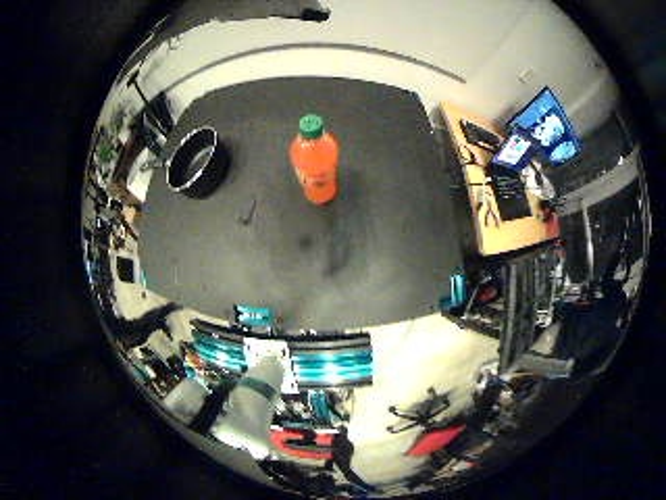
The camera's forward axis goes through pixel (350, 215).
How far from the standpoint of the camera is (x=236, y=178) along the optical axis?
36.7 cm

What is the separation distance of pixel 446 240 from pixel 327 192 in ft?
1.11

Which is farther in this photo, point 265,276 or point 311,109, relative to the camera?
point 311,109

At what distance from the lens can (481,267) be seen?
33.69 inches

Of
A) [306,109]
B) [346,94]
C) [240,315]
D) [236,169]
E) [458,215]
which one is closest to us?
[240,315]

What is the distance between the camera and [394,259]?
365 mm

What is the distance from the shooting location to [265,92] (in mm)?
499

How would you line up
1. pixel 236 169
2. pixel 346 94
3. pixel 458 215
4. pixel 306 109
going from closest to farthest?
pixel 236 169 < pixel 306 109 < pixel 346 94 < pixel 458 215

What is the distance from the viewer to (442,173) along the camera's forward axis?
487 mm

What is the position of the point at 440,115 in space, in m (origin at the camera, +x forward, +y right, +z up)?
(0.786, 0.453, 0.532)

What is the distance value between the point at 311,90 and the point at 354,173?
43.1 centimetres

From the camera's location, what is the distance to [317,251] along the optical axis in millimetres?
343

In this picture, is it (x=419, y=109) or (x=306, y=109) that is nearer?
(x=306, y=109)

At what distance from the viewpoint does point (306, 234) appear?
0.35 meters

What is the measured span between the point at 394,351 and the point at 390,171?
3.909 feet

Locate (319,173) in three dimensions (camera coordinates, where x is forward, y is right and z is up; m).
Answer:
(0.236, -0.065, 0.051)

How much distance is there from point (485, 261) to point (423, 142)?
2.903 feet

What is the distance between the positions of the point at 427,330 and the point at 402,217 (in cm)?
110.5

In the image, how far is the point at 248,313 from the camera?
27.1 cm

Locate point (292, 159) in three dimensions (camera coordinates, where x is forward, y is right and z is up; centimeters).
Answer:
(22.3, -10.6, 7.3)

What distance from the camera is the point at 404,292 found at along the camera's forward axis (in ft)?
1.12

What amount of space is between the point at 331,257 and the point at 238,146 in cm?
44.5
